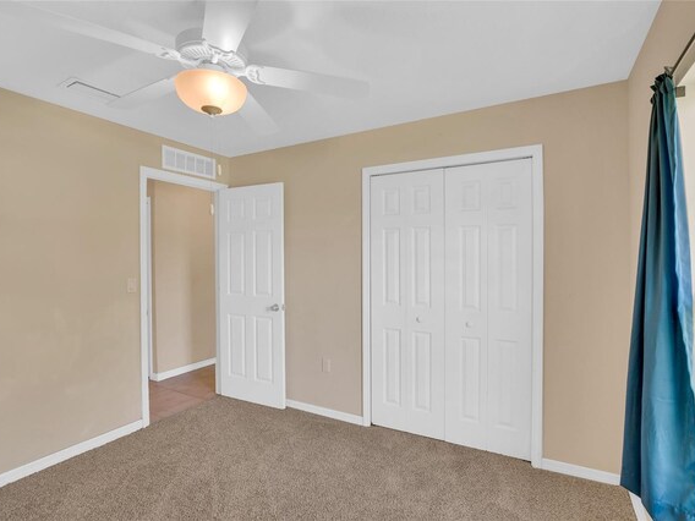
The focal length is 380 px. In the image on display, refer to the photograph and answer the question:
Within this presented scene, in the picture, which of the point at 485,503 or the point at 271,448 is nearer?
the point at 485,503

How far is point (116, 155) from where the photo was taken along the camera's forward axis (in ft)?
9.62

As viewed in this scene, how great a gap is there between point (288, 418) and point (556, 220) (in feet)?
8.39

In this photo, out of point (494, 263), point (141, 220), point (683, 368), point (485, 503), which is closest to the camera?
point (683, 368)

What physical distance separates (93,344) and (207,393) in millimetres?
1373

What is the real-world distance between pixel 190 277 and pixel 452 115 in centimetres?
357

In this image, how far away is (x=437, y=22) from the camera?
5.48 feet

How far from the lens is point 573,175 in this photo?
2.36m

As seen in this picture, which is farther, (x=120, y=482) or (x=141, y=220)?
(x=141, y=220)

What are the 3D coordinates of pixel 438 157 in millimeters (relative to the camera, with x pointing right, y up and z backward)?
(671, 758, -2776)

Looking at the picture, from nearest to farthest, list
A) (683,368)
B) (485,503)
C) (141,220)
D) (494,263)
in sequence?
1. (683,368)
2. (485,503)
3. (494,263)
4. (141,220)

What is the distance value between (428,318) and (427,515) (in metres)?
1.25

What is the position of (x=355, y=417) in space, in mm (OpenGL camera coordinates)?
(68, -1300, -3138)

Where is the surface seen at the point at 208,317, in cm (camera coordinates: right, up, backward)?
(-178, -73, -491)

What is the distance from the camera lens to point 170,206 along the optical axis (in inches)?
175

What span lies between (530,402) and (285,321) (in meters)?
2.06

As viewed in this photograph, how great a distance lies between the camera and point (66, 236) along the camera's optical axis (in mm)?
2640

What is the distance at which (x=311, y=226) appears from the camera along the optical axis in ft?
11.0

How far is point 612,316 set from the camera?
2.25m

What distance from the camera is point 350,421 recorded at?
10.3 ft

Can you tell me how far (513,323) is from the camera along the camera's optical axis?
8.30ft

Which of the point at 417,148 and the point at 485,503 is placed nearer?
the point at 485,503

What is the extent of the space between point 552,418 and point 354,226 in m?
1.95
